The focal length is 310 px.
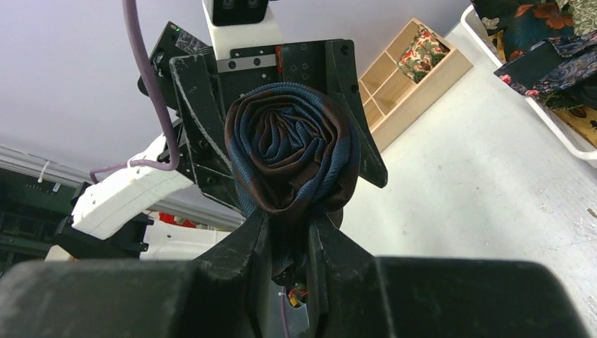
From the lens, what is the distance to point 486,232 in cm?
39.8

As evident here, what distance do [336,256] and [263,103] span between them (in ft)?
0.317

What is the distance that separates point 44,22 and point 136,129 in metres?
0.240

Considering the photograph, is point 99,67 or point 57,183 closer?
point 99,67

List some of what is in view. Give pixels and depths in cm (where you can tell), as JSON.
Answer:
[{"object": "patterned roll", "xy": [423, 46], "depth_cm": 50.0}, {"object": "rolled tie", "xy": [292, 151]}, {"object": "wooden tray", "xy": [394, 77], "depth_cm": 58.1}, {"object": "white basket", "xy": [562, 133], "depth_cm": 29.5}]

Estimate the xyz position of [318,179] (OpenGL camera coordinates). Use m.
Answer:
(0.010, -0.005, -0.133)

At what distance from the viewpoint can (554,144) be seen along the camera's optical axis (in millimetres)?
370

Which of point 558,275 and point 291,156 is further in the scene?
point 558,275

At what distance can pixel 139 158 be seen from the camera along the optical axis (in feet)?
1.262

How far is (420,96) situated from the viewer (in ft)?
1.733

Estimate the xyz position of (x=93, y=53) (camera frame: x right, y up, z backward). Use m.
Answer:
(-0.374, 0.211, -0.556)

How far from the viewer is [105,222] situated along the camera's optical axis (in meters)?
0.409

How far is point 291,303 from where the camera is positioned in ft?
2.126

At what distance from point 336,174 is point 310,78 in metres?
0.137

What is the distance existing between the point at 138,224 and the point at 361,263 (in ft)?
1.600

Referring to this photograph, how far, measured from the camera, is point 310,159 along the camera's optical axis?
0.461 feet

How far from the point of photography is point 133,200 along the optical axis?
0.393 meters

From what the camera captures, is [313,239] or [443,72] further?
[443,72]
